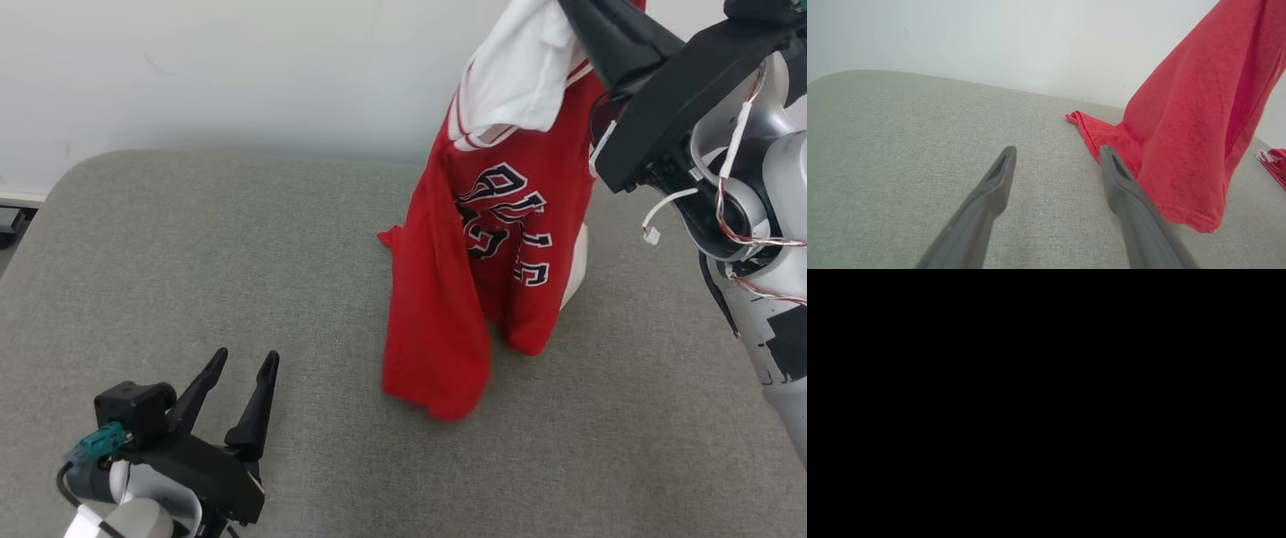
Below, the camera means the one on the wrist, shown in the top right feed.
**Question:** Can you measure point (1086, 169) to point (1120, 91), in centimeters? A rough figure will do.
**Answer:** 42 centimeters or so.

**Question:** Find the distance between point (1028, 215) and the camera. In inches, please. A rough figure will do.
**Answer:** Depth: 8 inches.

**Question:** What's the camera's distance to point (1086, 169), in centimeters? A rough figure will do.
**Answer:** It's about 26 centimeters away.

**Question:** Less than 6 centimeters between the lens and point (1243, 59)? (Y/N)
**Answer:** N

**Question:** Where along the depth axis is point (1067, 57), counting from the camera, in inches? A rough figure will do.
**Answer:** It's 21 inches away.

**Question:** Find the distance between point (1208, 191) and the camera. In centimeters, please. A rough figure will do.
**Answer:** Somewhere near 17 centimeters.

